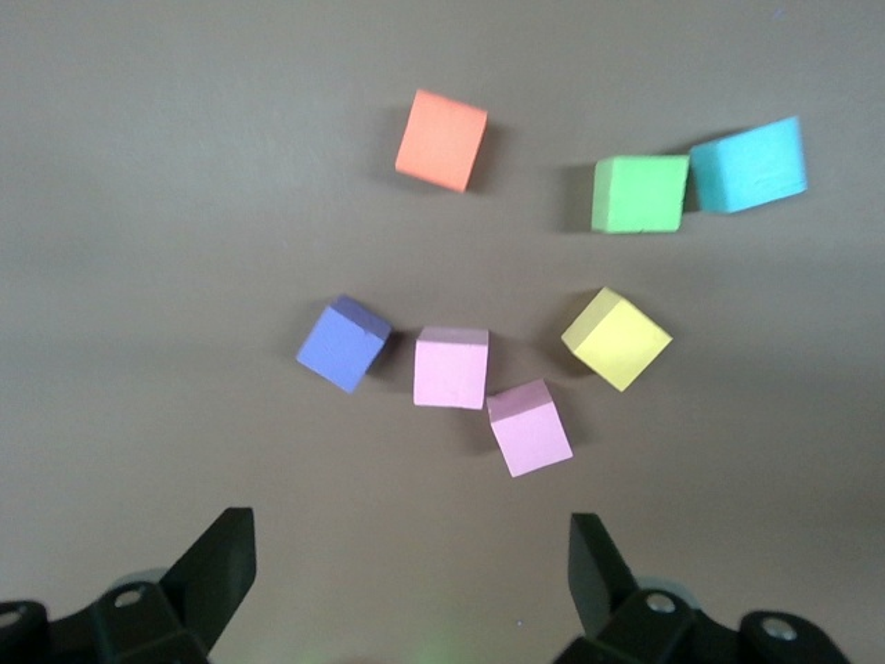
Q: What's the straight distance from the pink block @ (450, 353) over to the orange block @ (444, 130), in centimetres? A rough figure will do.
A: 19 centimetres
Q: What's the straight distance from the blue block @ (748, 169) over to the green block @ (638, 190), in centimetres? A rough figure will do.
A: 9 centimetres
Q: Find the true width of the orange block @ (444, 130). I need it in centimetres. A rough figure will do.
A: 6 centimetres
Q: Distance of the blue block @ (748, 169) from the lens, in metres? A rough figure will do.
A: 0.43 metres
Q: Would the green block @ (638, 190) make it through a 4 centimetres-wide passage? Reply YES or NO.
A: NO
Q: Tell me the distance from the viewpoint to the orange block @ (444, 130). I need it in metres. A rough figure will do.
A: 0.43 metres
